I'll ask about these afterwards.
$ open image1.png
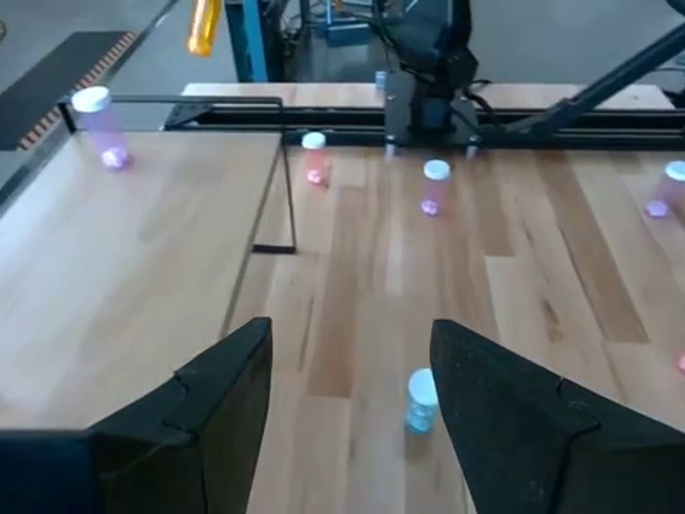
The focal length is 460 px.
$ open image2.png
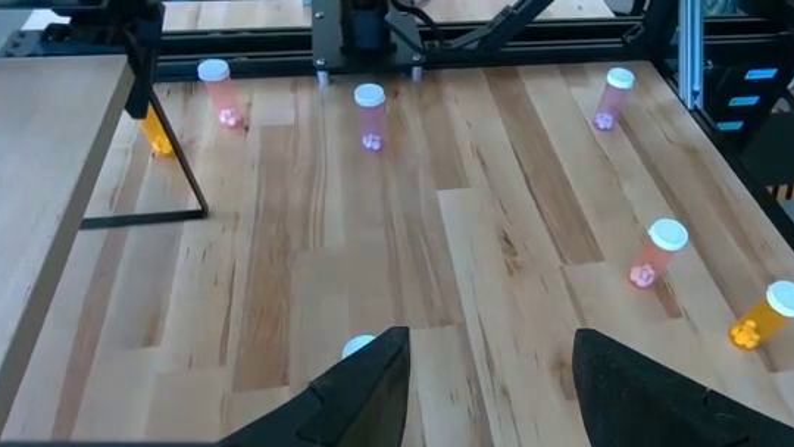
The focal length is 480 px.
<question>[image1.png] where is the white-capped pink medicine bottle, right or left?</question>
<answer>left</answer>
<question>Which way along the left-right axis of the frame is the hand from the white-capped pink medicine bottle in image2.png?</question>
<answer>left</answer>
